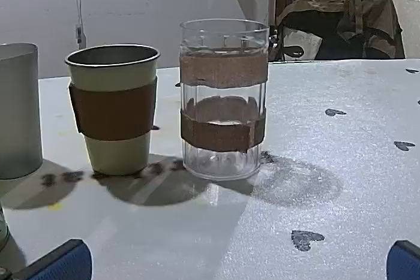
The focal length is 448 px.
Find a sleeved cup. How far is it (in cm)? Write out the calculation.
Location: (115, 117)
Endpoints: (73, 110), (155, 110)
Span in pixels = 155 - 73 = 82 px
True span ≈ 7.2 cm
Depth = focal length × true span / span in pixels = 448 × 7.2 / 82 = 39.3 cm
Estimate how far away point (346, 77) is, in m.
0.71
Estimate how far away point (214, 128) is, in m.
0.37
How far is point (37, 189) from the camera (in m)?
0.36
